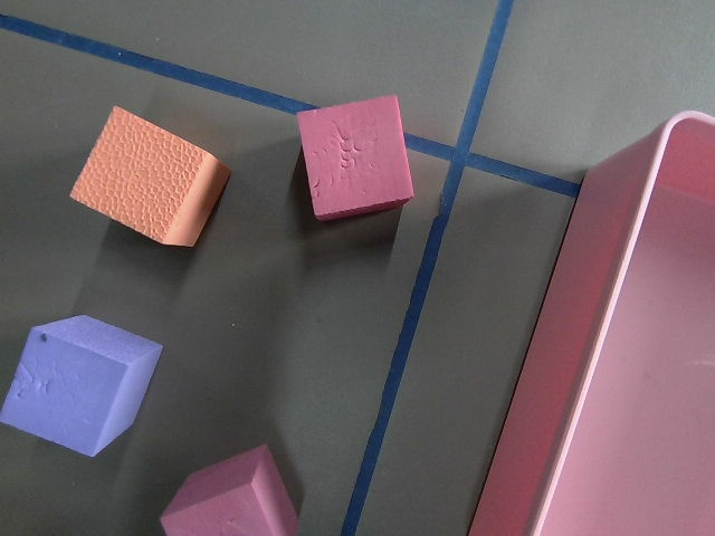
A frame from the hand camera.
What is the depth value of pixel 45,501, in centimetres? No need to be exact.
36cm.
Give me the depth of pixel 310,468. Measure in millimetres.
362mm.
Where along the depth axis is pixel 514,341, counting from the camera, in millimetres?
363mm.
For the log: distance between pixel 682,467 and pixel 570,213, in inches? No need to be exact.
8in.
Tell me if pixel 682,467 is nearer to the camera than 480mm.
Yes.
